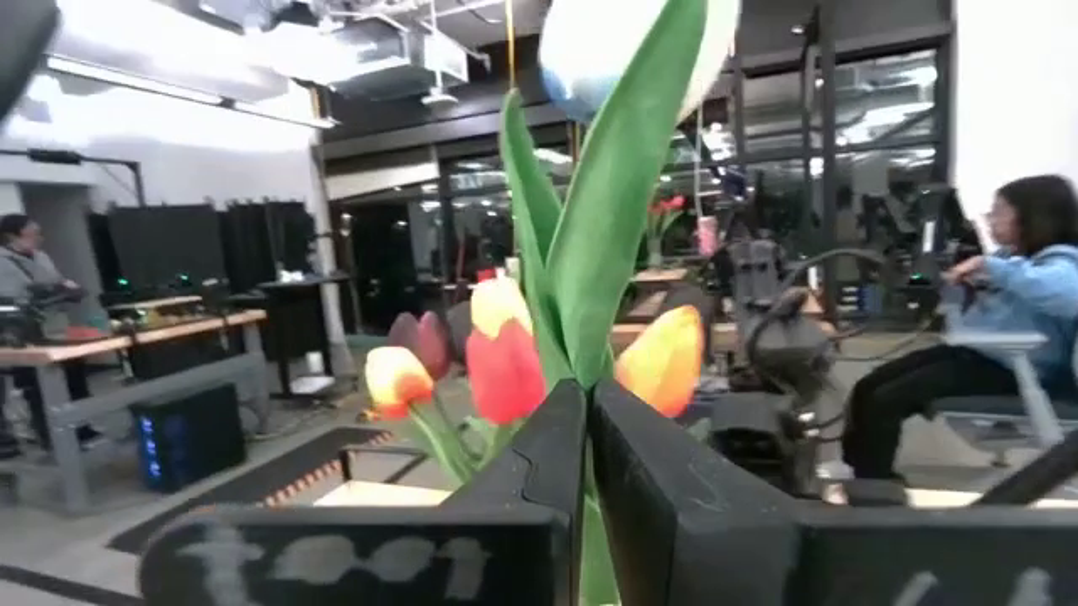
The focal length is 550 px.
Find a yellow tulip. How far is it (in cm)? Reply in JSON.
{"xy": [657, 369], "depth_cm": 22.6}
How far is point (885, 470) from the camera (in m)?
2.073
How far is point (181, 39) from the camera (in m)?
3.570
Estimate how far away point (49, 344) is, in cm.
261.5
